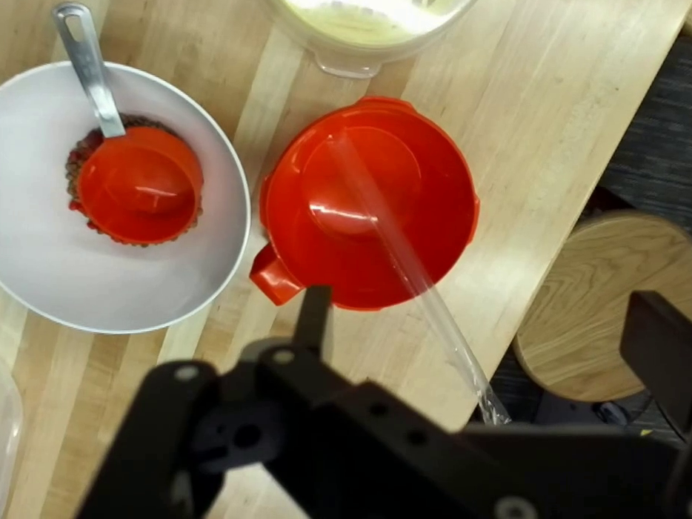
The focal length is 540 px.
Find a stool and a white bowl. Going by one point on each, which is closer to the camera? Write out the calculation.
Stool: pixel (630, 253), depth ≈ 82.7 cm
White bowl: pixel (110, 288), depth ≈ 39.0 cm
Depths: 39.0 < 82.7
Closer to the camera: white bowl
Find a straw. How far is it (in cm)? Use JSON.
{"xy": [361, 180], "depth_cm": 41.2}
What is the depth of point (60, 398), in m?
0.46
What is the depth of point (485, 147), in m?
0.43
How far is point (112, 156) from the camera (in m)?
0.35
